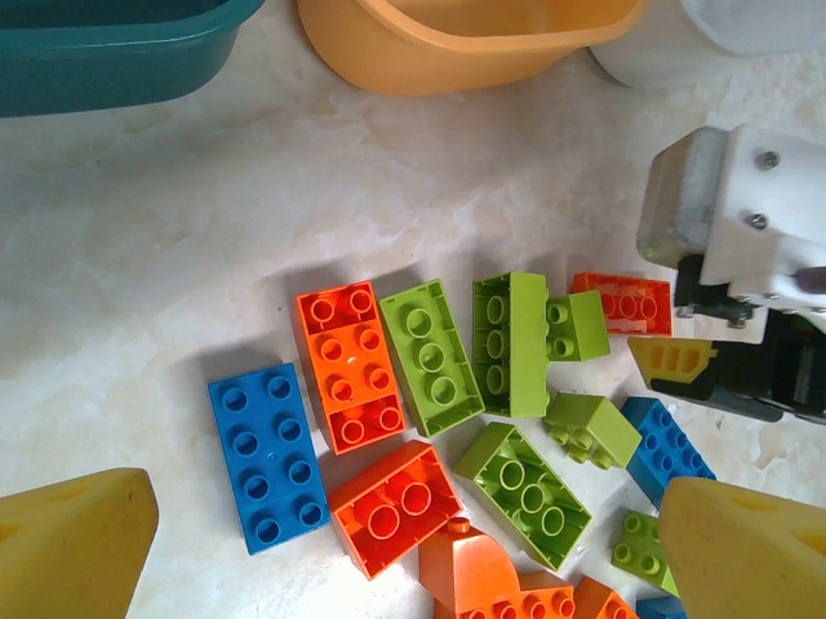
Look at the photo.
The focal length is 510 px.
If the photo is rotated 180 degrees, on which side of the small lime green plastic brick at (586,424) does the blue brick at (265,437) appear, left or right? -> right
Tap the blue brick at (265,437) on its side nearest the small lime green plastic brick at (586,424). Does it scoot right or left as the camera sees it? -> left
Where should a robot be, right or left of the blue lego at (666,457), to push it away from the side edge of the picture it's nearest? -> right
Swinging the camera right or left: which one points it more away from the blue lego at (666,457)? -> left
